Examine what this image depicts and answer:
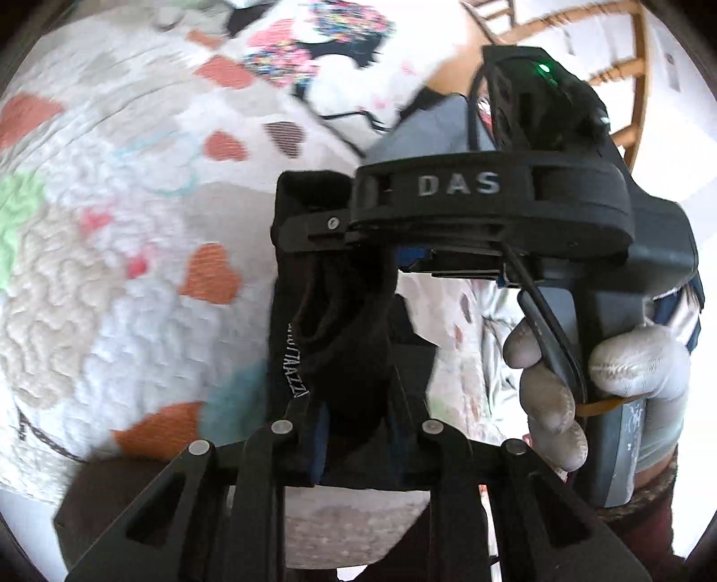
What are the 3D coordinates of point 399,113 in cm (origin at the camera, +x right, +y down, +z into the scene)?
(8.3, -37.1, 44.9)

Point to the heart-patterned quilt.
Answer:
(112, 278)

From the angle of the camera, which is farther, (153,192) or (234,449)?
(153,192)

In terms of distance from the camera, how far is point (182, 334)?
164 millimetres

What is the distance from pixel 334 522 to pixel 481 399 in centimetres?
48.6

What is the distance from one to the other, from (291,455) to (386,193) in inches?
2.92

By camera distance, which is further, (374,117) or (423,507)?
(374,117)

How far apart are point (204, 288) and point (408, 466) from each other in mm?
192

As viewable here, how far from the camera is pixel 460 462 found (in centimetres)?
5.8

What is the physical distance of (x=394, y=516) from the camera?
0.847 ft

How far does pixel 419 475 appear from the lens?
2.47 inches

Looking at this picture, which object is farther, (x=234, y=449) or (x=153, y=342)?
(x=153, y=342)

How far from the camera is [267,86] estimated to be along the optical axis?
0.333m

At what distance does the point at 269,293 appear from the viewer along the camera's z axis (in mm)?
243

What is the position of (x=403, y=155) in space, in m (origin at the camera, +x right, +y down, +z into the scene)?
(0.092, -0.292, 0.488)

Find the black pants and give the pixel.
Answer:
(332, 323)

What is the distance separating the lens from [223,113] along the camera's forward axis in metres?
0.265

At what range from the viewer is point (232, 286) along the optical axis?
21.4cm

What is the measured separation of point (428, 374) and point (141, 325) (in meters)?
0.334
